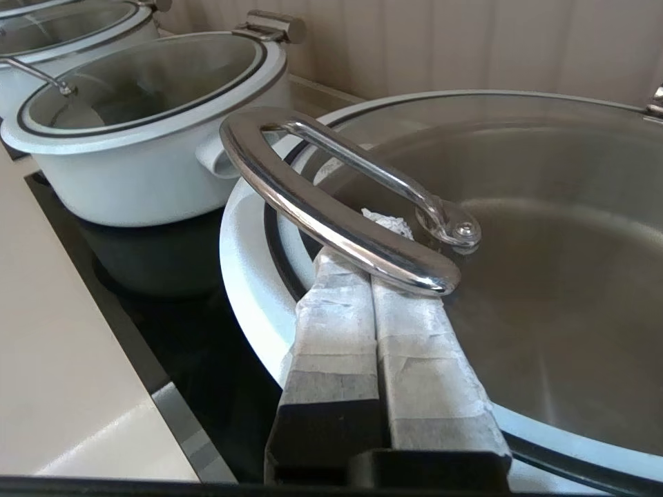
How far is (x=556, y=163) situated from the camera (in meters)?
0.313

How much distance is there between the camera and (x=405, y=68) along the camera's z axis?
1.759ft

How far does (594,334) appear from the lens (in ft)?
0.879

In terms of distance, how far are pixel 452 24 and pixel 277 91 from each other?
0.197 meters

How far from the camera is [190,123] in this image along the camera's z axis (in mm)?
422

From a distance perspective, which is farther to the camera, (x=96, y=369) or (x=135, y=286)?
(x=135, y=286)

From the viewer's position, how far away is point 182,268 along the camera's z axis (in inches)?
17.64

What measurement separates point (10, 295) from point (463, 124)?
1.516 ft

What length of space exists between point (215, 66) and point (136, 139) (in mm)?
236

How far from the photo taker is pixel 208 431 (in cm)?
31.0

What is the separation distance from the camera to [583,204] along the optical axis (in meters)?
0.309

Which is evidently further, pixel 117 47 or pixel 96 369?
pixel 117 47

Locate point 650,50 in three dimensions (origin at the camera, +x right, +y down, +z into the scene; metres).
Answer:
(0.246, -0.153, 0.340)

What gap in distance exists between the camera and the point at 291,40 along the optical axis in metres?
0.591

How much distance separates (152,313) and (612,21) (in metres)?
0.459

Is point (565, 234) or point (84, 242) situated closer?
point (565, 234)

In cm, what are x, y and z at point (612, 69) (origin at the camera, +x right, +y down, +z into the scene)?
(23.2, -14.8, 36.4)

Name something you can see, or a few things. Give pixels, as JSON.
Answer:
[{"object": "steel handle", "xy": [329, 200]}]
